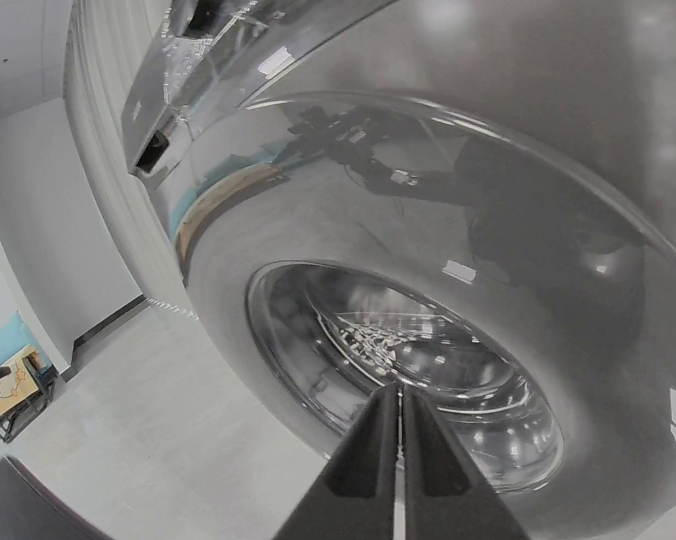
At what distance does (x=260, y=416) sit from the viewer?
953 mm

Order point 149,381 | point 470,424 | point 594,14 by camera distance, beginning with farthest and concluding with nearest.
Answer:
point 149,381 > point 470,424 > point 594,14

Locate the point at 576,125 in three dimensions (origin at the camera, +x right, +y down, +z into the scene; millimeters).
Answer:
(82, -50, 70)

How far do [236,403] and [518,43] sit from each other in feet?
4.108

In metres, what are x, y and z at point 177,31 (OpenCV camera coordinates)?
(-0.110, -0.145, 0.136)

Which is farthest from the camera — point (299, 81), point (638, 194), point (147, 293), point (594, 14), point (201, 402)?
point (147, 293)

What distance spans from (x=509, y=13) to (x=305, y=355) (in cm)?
36.9

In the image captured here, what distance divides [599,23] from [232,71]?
0.597 ft

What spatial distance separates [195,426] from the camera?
1.026 metres

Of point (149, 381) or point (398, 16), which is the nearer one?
point (398, 16)

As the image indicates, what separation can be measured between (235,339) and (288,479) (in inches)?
23.68

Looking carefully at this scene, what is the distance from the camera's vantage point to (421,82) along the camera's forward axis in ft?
0.314

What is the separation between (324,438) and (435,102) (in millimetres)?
404

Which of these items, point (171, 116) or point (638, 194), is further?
point (171, 116)

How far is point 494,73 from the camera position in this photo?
78mm

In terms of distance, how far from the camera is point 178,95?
0.183 meters

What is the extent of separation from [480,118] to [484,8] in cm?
4.1

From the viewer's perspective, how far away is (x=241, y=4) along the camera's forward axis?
11.2 cm

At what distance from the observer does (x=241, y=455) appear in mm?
825

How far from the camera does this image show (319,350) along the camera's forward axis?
0.370 metres

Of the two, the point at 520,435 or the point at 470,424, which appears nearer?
the point at 520,435

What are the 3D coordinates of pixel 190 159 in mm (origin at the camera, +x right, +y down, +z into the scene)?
(-129, -90, 226)

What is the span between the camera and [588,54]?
5.4 centimetres
